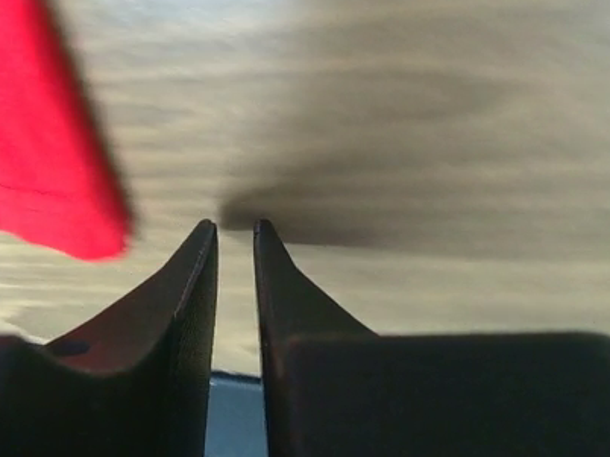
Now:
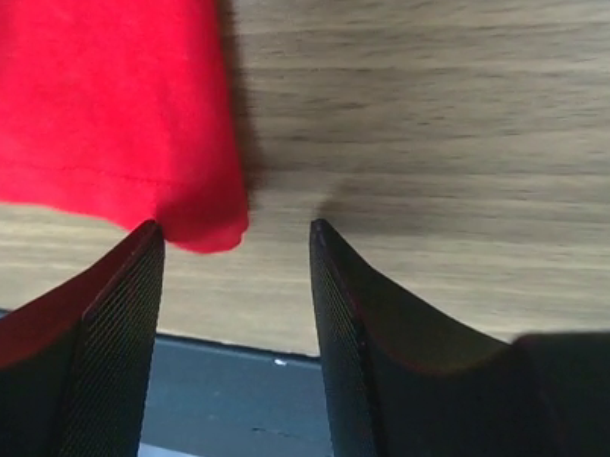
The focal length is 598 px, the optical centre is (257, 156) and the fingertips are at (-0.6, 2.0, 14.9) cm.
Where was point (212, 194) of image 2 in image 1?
[87, 202]
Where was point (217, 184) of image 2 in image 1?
[89, 192]
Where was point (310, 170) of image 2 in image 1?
[170, 177]
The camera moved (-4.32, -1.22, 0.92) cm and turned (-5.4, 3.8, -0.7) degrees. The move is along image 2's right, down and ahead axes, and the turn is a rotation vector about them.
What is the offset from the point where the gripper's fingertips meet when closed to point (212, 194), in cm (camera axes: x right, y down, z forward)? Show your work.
Match in image 1: (87, 202)
Lens distortion: small
Without the rotation = (87, 202) rotated by (5.4, -3.8, 0.7) degrees = (44, 144)
Shift in x = 44 - 212 = -168 px
Pixels from centre = 44 - 257 = -213 px
Depth = (focal length * move right - pixels from centre * move ahead) / shift = (598 * (-4.32) - (-213) * 0.92) / (-168) = (-2583.36 - (-195.96)) / (-168) = -2387.4 / (-168) = 14.2 cm
Right of the camera = (x - centre x) * depth / focal length = (212 - 257) * 14.2 / 598 = -1.1 cm
Down from the camera = (y - centre y) * depth / focal length = (194 - 156) * 14.2 / 598 = 0.9 cm
Offset = (right, down, depth) - fingertips = (-1.1, 0.9, 14.2) - (-0.6, 2.0, 14.9) = (-0.5, -1.1, -0.7) cm
Is that point where the fingertips would close? maybe
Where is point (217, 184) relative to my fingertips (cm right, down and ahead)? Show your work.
Match in image 1: (89, 192)
Lens distortion: small
Without the rotation = (89, 192) rotated by (5.4, -3.8, 0.7) degrees = (45, 133)
Shift in x = 45 - 217 = -172 px
Pixels from centre = 45 - 257 = -212 px
Depth = (focal length * move right - pixels from centre * move ahead) / shift = (598 * (-4.32) - (-212) * 0.92) / (-172) = (-2583.36 - (-195.04)) / (-172) = -2388.32 / (-172) = 13.9 cm
Right of the camera = (x - centre x) * depth / focal length = (217 - 257) * 13.9 / 598 = -0.9 cm
Down from the camera = (y - centre y) * depth / focal length = (184 - 156) * 13.9 / 598 = 0.7 cm
Offset = (right, down, depth) - fingertips = (-0.9, 0.7, 13.9) - (-0.6, 2.0, 14.9) = (-0.3, -1.3, -1.0) cm
Is that point where the fingertips would close? maybe
